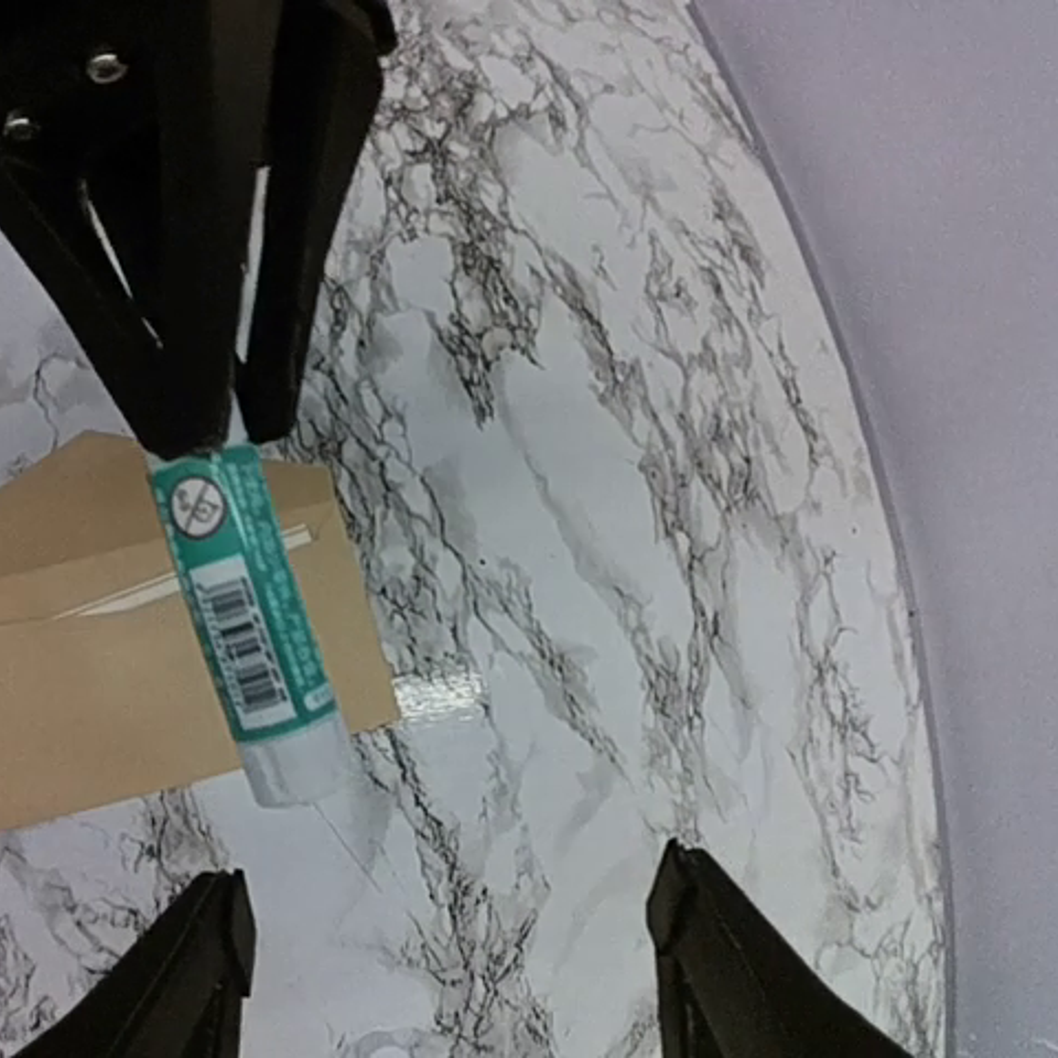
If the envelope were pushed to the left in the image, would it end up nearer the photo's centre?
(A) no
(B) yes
(A) no

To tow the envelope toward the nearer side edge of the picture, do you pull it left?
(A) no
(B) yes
(B) yes

